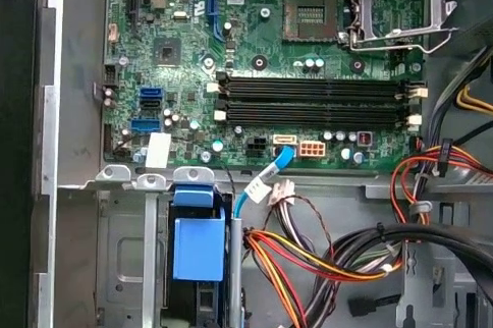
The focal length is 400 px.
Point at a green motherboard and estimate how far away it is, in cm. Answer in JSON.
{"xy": [231, 62], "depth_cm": 30.8}
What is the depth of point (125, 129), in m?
0.308
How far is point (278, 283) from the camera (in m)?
0.250
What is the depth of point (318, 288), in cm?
26.2
